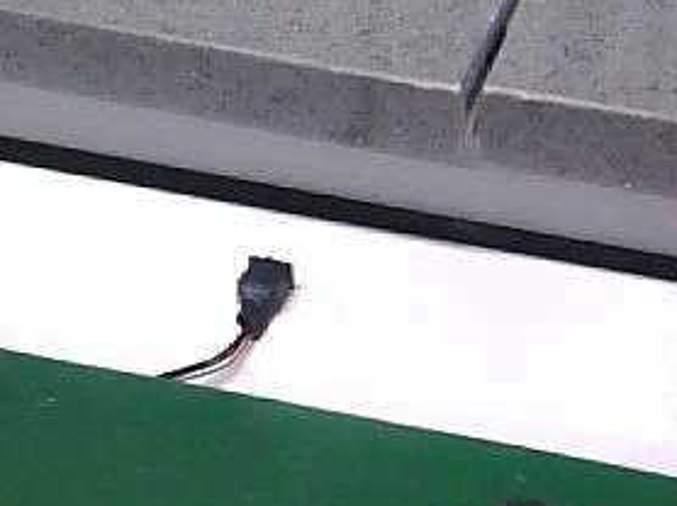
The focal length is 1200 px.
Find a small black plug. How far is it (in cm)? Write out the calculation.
Location: (269, 278)
Edges: (243, 327), (276, 262)
Size in the image = sqrt((276 - 243)^2 + (327 - 262)^2) = 73 px
Real size: about 3.4 cm
Depth = focal length * real size / size in the image = 1200 * 3.4 / 73 = 55.9 cm
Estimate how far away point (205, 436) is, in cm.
39.3
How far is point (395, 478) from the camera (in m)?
0.384
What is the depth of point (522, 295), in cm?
55.5
